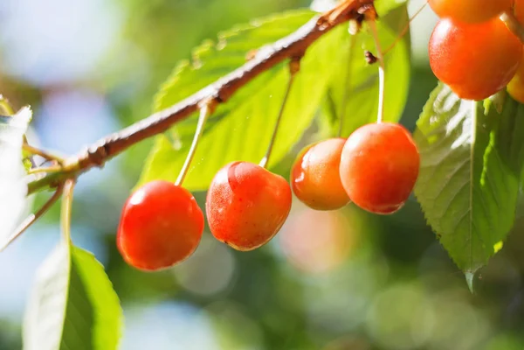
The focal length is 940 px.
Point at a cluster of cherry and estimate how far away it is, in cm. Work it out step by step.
Location: (269, 196)
Opposite edges: (117, 241), (418, 154)
Span in pixels = √((418 - 117)² + (241 - 154)²) = 313 px
True span ≈ 7.3 cm
Depth = focal length · true span / span in pixels = 940 · 7.3 / 313 = 21.9 cm
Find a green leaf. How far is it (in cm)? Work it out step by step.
Location: (265, 97)
Opposite edges: (147, 160), (403, 42)
Span in pixels = √((403 - 147)² + (160 - 42)²) = 282 px
True span ≈ 8.5 cm
Depth = focal length · true span / span in pixels = 940 · 8.5 / 282 = 28.3 cm
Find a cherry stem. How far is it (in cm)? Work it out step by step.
Location: (290, 81)
Opposite edges: (264, 167), (298, 57)
Span in pixels = √((298 - 264)² + (167 - 57)²) = 115 px
True span ≈ 2.9 cm
Depth = focal length · true span / span in pixels = 940 · 2.9 / 115 = 23.7 cm
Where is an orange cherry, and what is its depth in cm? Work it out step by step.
Location: (159, 226)
Opposite edges: (131, 265), (185, 190)
Span in pixels = √((185 - 131)² + (265 - 190)²) = 92 px
True span ≈ 2.2 cm
Depth = focal length · true span / span in pixels = 940 · 2.2 / 92 = 22.5 cm
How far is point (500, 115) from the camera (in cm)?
23.1
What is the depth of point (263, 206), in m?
0.218
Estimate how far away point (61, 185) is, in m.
0.237
